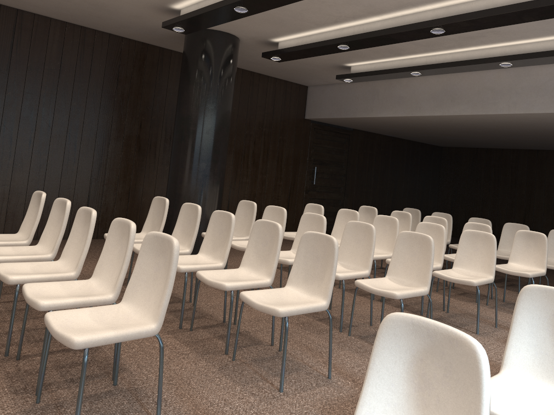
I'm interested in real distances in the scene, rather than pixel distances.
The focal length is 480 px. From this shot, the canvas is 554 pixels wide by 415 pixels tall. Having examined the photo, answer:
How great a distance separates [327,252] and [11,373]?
204 cm

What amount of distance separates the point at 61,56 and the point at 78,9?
0.97 m

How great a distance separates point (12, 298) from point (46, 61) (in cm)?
378

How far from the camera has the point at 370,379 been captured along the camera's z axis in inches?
65.1

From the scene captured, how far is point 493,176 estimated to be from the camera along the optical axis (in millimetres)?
12462

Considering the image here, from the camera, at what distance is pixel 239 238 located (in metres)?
5.80

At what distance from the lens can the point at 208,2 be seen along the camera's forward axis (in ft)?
16.8

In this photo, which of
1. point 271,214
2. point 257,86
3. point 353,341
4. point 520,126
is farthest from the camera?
point 257,86

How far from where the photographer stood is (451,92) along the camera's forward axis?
746cm

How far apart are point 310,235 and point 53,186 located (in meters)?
4.85

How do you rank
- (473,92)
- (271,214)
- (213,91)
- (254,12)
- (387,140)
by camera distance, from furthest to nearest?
(387,140) → (473,92) → (213,91) → (271,214) → (254,12)

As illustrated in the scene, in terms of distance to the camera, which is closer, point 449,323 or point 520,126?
point 449,323

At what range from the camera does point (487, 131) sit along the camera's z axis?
29.9ft

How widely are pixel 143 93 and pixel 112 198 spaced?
68.3 inches

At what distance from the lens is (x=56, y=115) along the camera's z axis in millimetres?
6790

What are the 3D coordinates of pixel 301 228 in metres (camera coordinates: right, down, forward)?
(0.27, 0.21, 5.27)

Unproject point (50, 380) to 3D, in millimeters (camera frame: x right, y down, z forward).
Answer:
(-1282, 965, 2900)

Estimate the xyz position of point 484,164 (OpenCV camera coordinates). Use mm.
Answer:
(5474, -1132, 12639)

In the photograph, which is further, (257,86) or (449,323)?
(257,86)

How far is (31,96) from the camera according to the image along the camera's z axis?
6.54 meters

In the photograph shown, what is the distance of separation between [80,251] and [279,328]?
5.67 feet

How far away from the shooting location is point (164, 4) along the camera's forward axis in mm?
5444
